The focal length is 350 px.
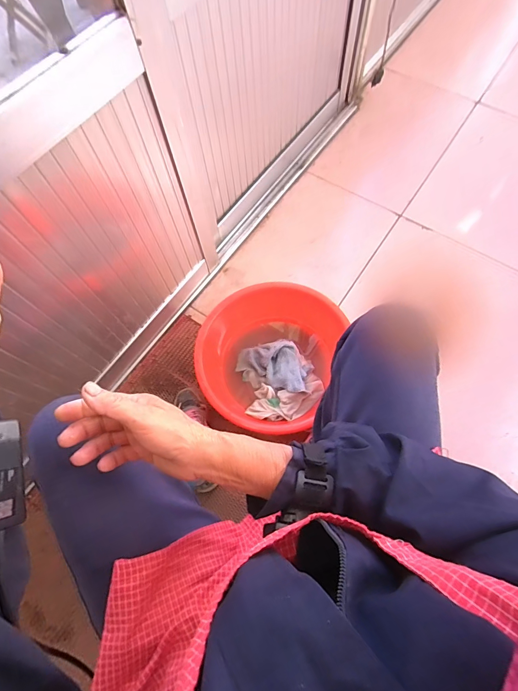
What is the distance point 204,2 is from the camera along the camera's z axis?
615 millimetres

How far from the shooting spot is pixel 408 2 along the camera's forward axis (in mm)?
1313

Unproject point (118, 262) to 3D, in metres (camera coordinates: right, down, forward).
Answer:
(-0.272, -0.159, 0.700)

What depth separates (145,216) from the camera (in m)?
0.698

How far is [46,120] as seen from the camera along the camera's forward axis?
469 mm

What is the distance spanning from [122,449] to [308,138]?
3.723ft

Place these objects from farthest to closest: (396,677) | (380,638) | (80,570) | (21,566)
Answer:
(80,570)
(21,566)
(380,638)
(396,677)

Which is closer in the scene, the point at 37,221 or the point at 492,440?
the point at 37,221

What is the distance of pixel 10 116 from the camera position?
0.432 metres

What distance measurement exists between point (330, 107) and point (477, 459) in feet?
3.777

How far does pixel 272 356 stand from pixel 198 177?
0.426m

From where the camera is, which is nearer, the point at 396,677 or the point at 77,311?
the point at 396,677

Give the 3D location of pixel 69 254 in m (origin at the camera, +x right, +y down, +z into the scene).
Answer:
(-0.312, -0.148, 0.602)

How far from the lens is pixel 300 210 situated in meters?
1.071

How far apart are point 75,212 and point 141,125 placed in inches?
6.95

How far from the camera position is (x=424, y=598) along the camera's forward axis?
18.7 centimetres

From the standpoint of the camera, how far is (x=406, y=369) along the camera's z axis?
1.439 feet

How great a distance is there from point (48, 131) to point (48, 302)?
0.848 ft

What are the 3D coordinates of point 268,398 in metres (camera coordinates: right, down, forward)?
(0.024, 0.129, 0.826)

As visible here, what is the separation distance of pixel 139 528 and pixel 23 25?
2271 mm

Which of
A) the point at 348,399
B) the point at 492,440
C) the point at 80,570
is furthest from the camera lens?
the point at 492,440

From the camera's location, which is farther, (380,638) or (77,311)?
(77,311)

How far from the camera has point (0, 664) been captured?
0.197m
